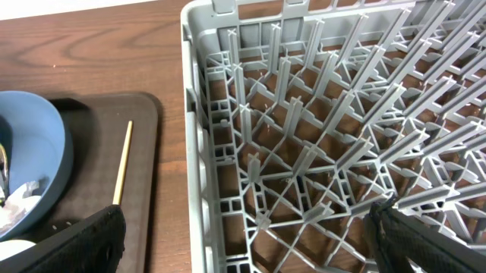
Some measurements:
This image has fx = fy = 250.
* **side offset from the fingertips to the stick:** left: 15 centimeters
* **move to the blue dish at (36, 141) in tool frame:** left: 28 centimeters, then down: 8 centimeters, then forward: 23 centimeters
